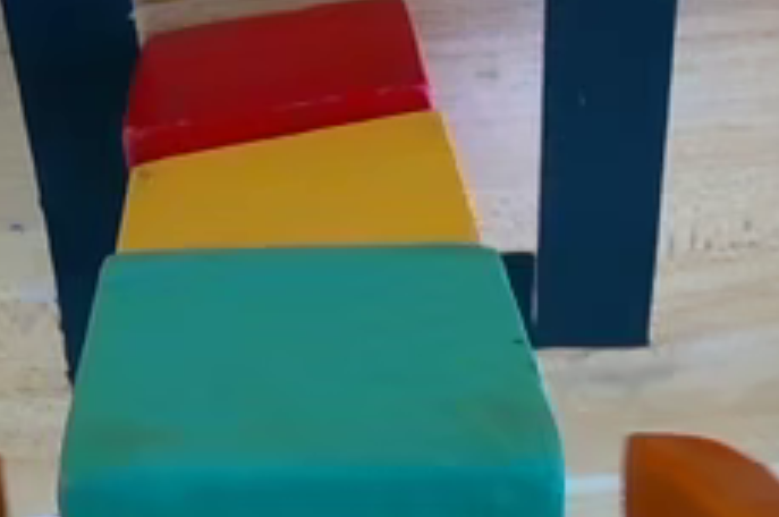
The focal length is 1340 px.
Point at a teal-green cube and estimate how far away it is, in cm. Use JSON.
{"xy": [311, 494], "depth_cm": 10.8}
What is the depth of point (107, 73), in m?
0.209
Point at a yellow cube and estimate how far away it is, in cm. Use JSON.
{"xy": [379, 181], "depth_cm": 15.1}
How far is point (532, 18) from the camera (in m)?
0.204
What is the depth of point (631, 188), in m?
0.219
